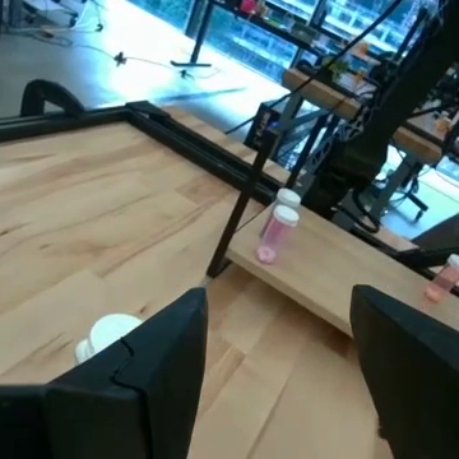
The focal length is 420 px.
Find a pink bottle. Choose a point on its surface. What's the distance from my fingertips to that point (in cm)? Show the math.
Where the fingertips would meet: pixel (279, 305), depth ≈ 11.0 cm
Pink bottle: pixel (283, 221), depth ≈ 41.8 cm
Ahead = object depth - fingertip depth = 41.8 - 11.0 = 30.8 cm
Right of the fingertips ≈ 3.2 cm
Down from the fingertips ≈ -3.1 cm
Distance = √(ahead² + right² + down²) = √(30.8² + 3.2² + (-3.1)²) = 31.1 cm
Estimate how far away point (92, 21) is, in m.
4.202
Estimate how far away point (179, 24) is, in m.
4.495
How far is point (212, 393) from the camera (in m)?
0.344
